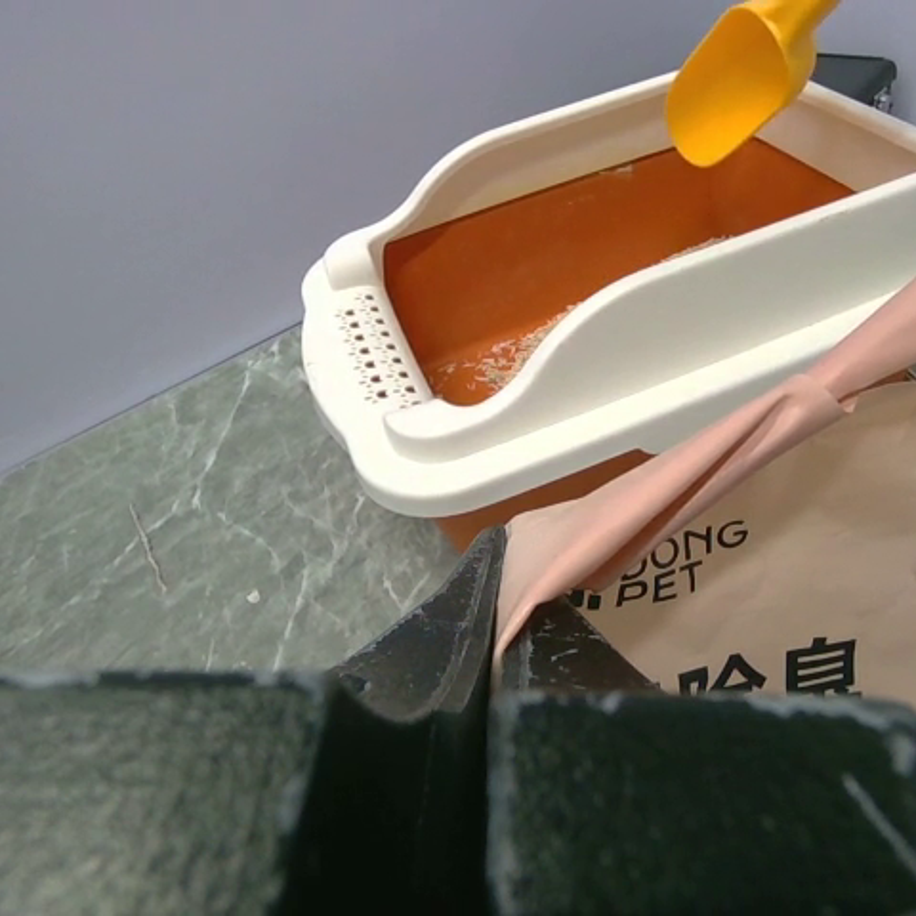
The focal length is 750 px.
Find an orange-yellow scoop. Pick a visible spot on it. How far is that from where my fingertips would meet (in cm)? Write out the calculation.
Where the fingertips would meet: pixel (513, 552), depth ≈ 14.9 cm
Orange-yellow scoop: pixel (750, 65), depth ≈ 41.2 cm
Forward = object depth − fingertip depth = 41.2 − 14.9 = 26.3 cm
Right of the fingertips ≈ 12.1 cm
Down from the fingertips ≈ -23.9 cm
Distance = √(forward² + right² + down²) = √(26.3² + 12.1² + (-23.9)²) = 37.5 cm
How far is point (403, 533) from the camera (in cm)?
49.1
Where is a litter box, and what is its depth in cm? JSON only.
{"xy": [451, 357], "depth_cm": 60.2}
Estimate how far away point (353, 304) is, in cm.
49.2
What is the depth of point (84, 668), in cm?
45.4
